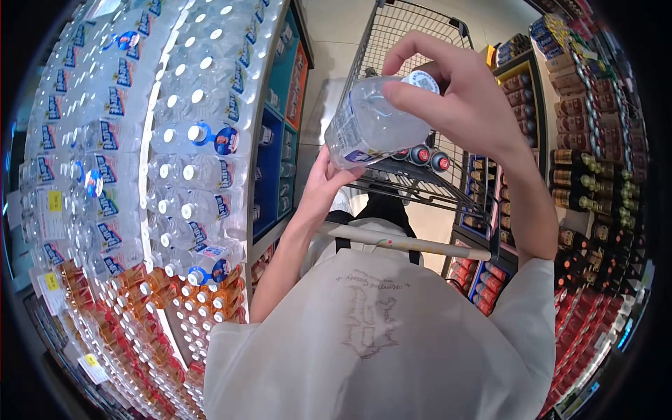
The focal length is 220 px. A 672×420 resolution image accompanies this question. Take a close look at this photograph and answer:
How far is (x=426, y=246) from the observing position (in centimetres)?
42.1

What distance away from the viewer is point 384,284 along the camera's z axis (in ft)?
1.00

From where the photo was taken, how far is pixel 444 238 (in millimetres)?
1365

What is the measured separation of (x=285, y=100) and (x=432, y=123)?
3.002ft

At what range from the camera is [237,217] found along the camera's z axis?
0.60 metres

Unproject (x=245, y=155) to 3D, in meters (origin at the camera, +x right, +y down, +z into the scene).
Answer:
(-0.243, -0.154, 0.553)

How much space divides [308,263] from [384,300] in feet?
0.72

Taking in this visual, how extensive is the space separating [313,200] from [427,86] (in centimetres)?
22.7

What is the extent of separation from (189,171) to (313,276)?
1.039ft

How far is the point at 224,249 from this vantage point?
1.718 ft

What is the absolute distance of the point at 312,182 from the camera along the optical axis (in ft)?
1.09

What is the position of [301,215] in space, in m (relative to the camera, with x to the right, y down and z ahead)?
(-0.050, 0.008, 0.337)

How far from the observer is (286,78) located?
0.83 metres

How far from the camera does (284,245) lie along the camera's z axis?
355 millimetres

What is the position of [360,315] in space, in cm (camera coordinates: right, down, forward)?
(3.4, 13.1, 24.6)

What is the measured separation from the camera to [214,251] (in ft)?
1.59
